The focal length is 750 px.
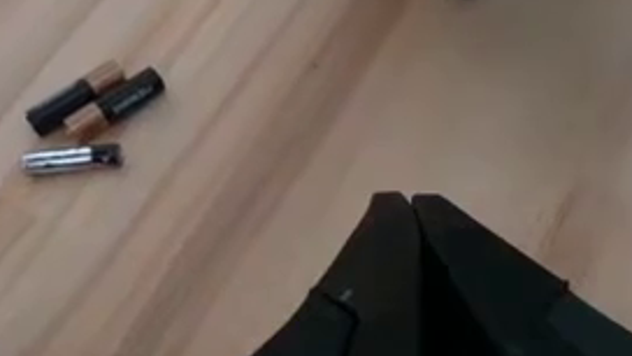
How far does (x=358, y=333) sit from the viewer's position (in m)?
0.07

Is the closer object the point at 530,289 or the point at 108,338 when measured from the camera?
the point at 530,289

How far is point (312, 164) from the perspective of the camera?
0.35 metres

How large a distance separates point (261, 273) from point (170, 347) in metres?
0.05

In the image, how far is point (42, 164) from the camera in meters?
0.34

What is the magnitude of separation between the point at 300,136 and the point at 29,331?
0.14m

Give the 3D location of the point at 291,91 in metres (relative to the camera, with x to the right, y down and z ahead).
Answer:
(-0.012, -0.042, 0.364)

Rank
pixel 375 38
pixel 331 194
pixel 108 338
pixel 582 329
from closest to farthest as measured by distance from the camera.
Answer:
pixel 582 329 → pixel 108 338 → pixel 331 194 → pixel 375 38

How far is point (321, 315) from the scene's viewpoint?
0.233 ft

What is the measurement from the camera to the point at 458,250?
0.09 metres

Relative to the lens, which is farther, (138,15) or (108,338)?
(138,15)

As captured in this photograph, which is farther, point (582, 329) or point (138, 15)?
point (138, 15)

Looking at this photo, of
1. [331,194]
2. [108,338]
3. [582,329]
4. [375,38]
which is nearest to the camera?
[582,329]

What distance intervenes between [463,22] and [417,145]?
77 mm

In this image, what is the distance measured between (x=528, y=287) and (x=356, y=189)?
26.4 cm

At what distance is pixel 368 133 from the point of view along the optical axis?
35.2cm

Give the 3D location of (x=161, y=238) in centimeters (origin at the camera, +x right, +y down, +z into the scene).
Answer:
(-6.7, 2.5, 33.3)

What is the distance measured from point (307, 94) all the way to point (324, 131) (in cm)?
2.2

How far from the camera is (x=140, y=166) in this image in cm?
34.9

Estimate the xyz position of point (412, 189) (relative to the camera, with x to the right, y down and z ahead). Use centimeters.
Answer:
(4.3, 0.5, 33.9)

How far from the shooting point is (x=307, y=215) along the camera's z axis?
33.5 centimetres

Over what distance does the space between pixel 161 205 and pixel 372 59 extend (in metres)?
0.12

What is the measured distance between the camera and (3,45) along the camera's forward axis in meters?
0.38
